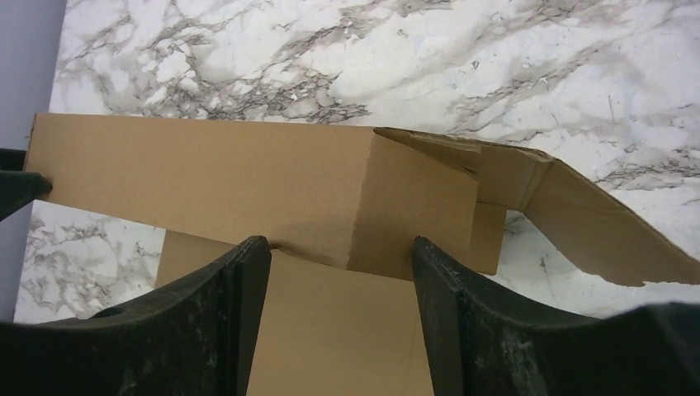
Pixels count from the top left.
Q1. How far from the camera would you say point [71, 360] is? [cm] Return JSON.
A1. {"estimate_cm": 4.8}

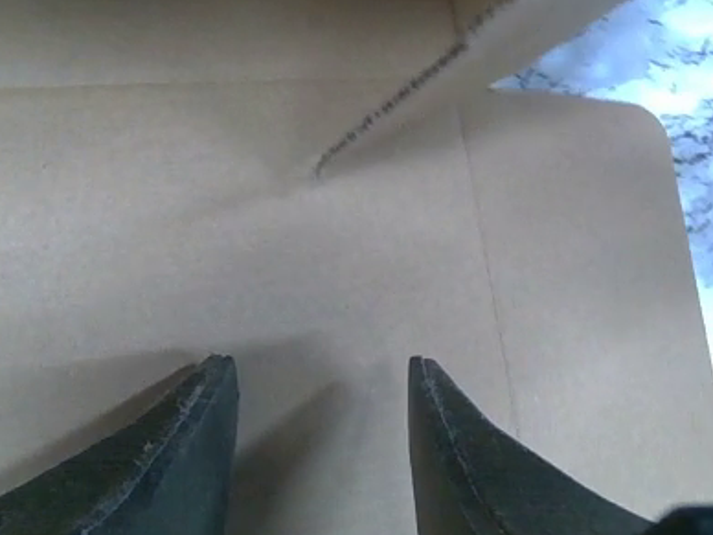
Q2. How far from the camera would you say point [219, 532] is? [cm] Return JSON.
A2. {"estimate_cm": 12.1}

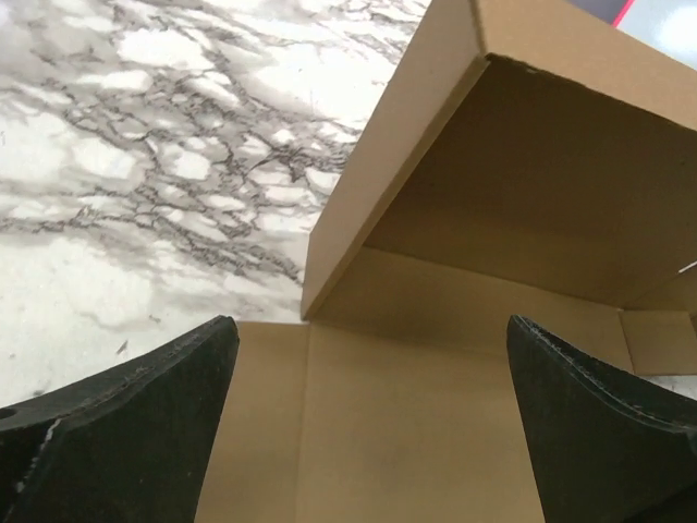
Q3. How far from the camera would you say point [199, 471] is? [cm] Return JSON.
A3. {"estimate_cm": 12.4}

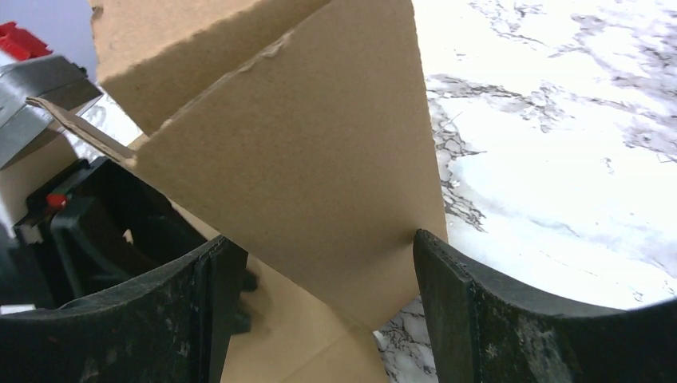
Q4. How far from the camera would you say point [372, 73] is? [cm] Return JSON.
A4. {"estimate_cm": 8.5}

